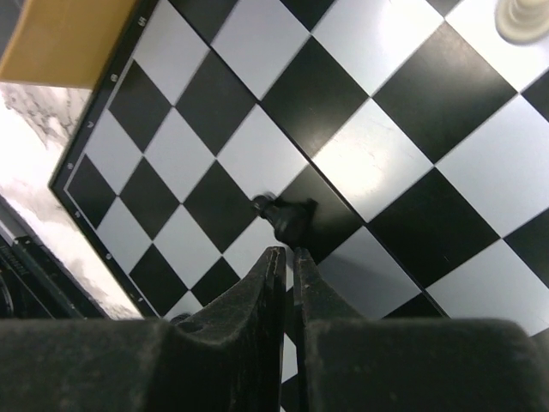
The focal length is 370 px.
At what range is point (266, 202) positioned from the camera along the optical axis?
15.3 cm

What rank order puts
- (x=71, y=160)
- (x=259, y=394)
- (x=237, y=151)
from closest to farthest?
(x=259, y=394), (x=237, y=151), (x=71, y=160)

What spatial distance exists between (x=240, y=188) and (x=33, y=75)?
110mm

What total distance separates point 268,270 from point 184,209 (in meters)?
0.080

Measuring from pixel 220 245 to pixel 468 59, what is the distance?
0.404 ft

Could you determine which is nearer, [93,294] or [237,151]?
[237,151]

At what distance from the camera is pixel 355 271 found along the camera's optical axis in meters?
0.142

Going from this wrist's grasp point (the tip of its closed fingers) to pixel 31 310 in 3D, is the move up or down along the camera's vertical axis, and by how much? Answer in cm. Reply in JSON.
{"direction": "down", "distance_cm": 6.1}

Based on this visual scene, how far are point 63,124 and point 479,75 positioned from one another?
0.232 meters

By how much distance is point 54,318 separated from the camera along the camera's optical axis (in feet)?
0.933

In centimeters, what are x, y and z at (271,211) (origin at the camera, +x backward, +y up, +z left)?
(-15.1, -0.2, 0.1)

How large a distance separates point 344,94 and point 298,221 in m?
0.050

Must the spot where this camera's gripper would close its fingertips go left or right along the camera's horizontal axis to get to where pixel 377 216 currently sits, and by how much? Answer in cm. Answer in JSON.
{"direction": "right", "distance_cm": 3.1}

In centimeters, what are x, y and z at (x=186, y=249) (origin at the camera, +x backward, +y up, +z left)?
(-18.5, -2.1, 4.2)

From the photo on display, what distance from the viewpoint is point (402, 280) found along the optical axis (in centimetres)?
13.3

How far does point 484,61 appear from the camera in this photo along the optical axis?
10.5 centimetres

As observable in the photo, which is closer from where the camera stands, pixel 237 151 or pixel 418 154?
pixel 418 154

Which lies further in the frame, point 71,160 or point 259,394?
point 71,160

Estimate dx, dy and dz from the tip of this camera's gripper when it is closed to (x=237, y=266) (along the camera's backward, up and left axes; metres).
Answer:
(-0.022, -0.008, 0.023)

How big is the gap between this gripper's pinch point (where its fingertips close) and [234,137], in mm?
54

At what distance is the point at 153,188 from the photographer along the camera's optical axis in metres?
0.187

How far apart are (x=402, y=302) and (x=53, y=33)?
0.591ft

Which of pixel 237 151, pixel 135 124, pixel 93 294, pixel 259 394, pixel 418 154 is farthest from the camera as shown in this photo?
pixel 93 294

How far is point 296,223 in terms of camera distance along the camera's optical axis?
14.5 centimetres

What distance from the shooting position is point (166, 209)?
0.186 m

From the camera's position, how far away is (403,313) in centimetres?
13.6

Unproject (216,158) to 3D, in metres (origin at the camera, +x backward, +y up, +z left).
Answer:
(-0.164, 0.021, 0.025)
